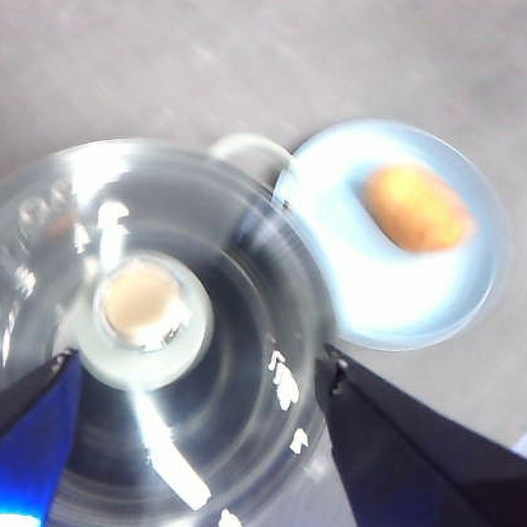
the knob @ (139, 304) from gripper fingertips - 15.1 centimeters
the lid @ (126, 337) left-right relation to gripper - left
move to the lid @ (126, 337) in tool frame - left 3.5 centimeters / down 6.7 centimeters / forward 13.2 centimeters
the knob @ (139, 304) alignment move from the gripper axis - left 2.9 centimeters / down 5.2 centimeters
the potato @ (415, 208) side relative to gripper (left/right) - right
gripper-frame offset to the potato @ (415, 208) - right 17.5 centimeters / down 6.1 centimeters / forward 33.6 centimeters
